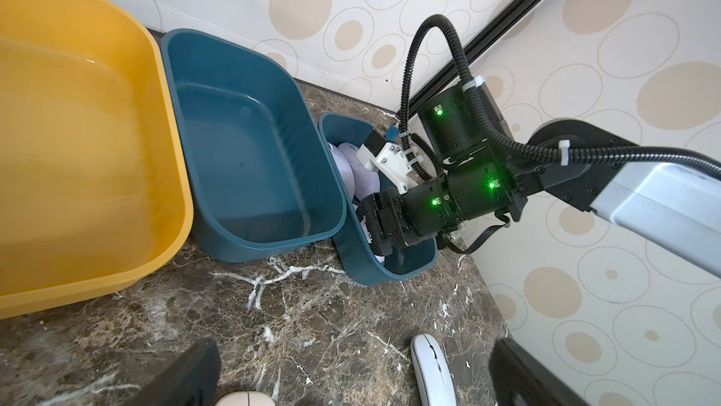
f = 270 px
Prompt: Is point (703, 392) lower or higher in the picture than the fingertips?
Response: Point (703, 392) is lower in the picture.

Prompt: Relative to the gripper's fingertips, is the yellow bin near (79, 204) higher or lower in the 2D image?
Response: The yellow bin near (79, 204) is higher in the 2D image.

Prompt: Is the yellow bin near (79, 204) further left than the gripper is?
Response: yes

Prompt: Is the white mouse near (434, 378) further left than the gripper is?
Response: no

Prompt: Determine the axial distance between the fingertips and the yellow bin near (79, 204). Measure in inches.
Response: The yellow bin near (79, 204): 5.0 in.

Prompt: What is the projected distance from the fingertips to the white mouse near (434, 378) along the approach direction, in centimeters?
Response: About 15.1 cm along the axis.

